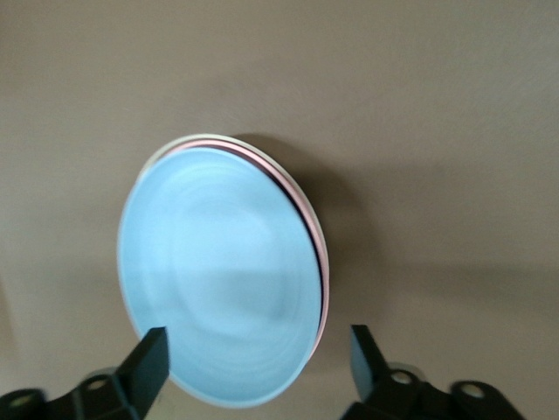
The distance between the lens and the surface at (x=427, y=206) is 22.8 cm.
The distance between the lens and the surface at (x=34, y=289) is 46.2 cm.
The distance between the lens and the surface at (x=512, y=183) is 20.4 cm.
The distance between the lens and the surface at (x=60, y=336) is 45.0 cm.
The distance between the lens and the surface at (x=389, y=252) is 24.5 cm.
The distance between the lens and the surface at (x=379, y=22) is 21.9 cm.
